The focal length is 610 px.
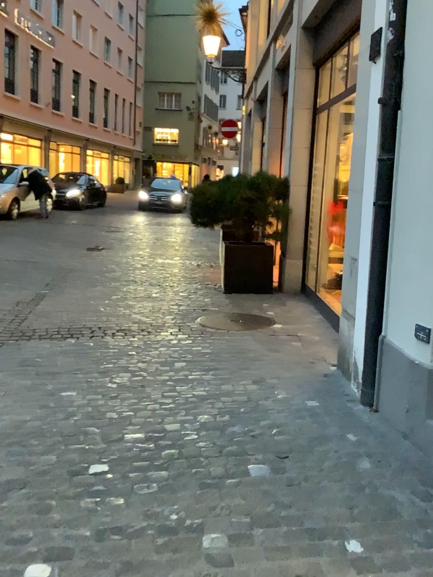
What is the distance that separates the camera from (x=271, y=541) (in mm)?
2220

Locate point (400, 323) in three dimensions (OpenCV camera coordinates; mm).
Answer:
(981, 187, 3242)

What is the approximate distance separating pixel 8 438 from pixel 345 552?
5.74ft

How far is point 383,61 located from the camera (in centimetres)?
345

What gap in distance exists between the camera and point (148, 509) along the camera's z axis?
242 cm

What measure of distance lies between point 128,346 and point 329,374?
1573 mm

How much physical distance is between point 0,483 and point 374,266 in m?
2.33

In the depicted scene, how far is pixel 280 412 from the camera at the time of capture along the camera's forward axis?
348cm

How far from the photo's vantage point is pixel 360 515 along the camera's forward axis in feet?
7.86

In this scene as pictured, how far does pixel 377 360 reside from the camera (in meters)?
3.47

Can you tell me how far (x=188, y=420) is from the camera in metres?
3.33

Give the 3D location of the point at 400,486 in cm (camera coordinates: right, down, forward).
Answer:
(78, 84, 262)

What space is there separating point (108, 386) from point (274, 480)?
1.52 m

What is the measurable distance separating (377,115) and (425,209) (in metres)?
0.89

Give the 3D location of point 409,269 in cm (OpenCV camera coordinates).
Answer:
(101, -10, 316)

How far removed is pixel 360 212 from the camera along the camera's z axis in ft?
12.8

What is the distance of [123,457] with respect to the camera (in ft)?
9.38
